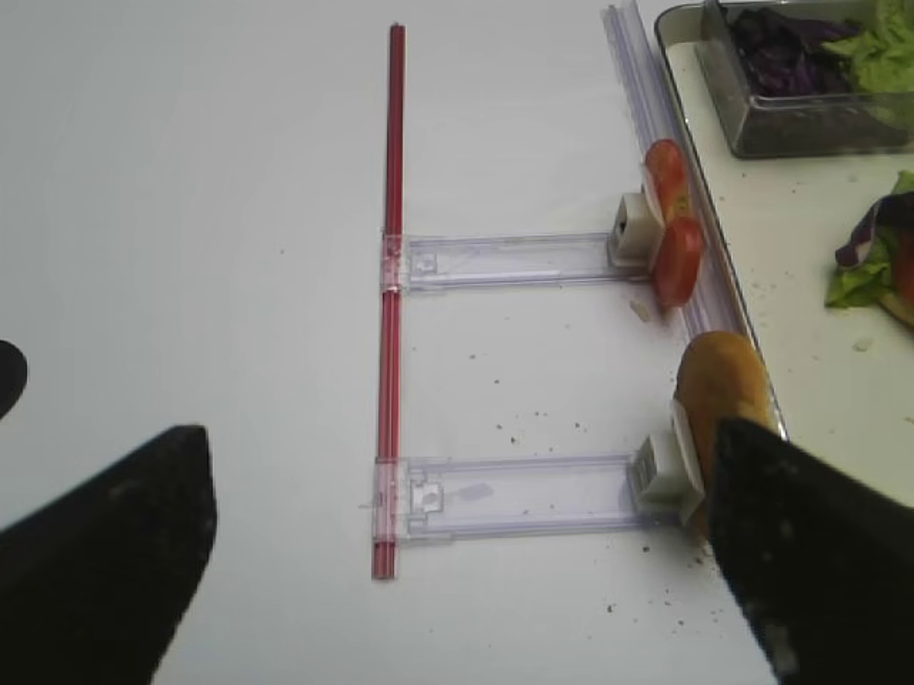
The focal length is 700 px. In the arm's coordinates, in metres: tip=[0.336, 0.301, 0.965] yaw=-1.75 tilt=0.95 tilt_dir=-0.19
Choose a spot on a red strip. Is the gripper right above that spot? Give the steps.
Red strip: pixel (389, 400)
Where the gripper would land: (452, 649)
Offset right in the picture ≈ -0.032 m
Offset up in the picture ≈ 0.116 m
Picture right, in the arm's axes = (cos(yaw), sin(yaw)) = (cos(-1.75), sin(-1.75)) = (-0.178, -0.984)
Picture up, in the arm's axes = (-sin(yaw), cos(yaw)) = (0.984, -0.178)
Move = offset right * picture right + offset up * picture up = -0.032 * (-0.178, -0.984) + 0.116 * (0.984, -0.178) = (0.120, 0.011) m
Goal = tip + move = (0.336, 0.301) + (0.120, 0.011) = (0.456, 0.312) m
Length of the move = sqrt(0.120^2 + 0.011^2) = 0.121 m
Lined up (within 0.02 m)? 0.121 >= 0.02, so no
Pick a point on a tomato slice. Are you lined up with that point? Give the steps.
Tomato slice: pixel (674, 277)
Where the gripper would land: (452, 649)
Offset right in the picture ≈ 0.111 m
Offset up in the picture ≈ 0.159 m
Picture right, in the arm's axes = (cos(yaw), sin(yaw)) = (cos(-1.75), sin(-1.75)) = (-0.178, -0.984)
Picture up, in the arm's axes = (-sin(yaw), cos(yaw)) = (0.984, -0.178)
Move = offset right * picture right + offset up * picture up = 0.111 * (-0.178, -0.984) + 0.159 * (0.984, -0.178) = (0.137, -0.138) m
Goal = tip + move = (0.336, 0.301) + (0.137, -0.138) = (0.473, 0.163) m
Length of the move = sqrt(0.137^2 + (-0.138)^2) = 0.194 m
Lined up (within 0.02 m)? 0.194 >= 0.02, so no
